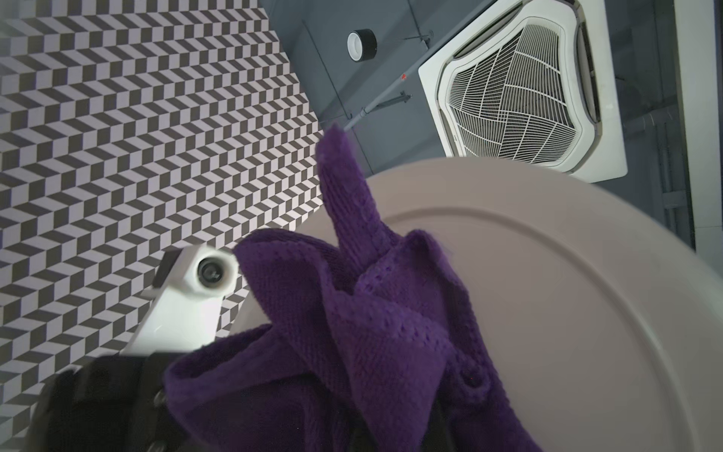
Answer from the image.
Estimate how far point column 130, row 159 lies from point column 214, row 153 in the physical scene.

5.6 in

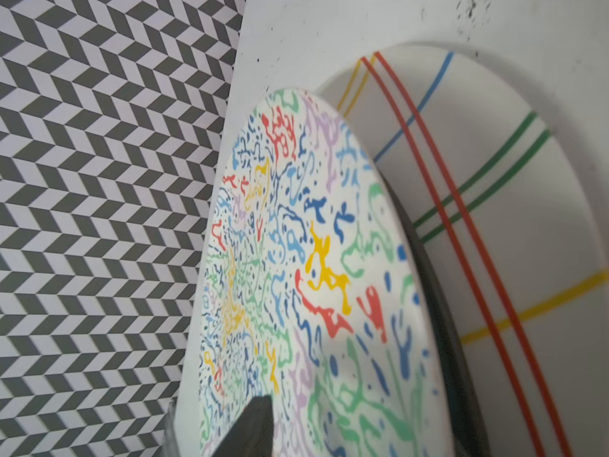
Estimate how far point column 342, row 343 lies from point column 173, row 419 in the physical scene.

18.3 in

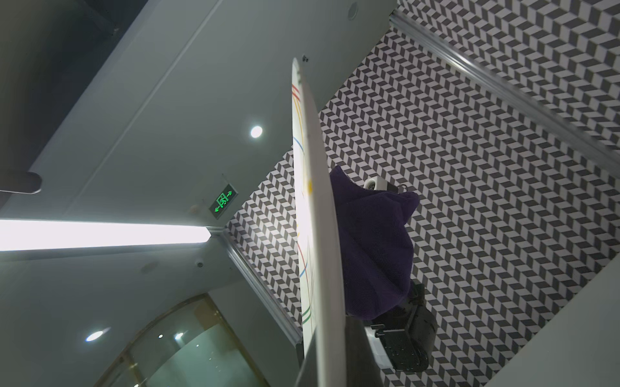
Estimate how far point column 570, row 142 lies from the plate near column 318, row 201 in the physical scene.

33.9 in

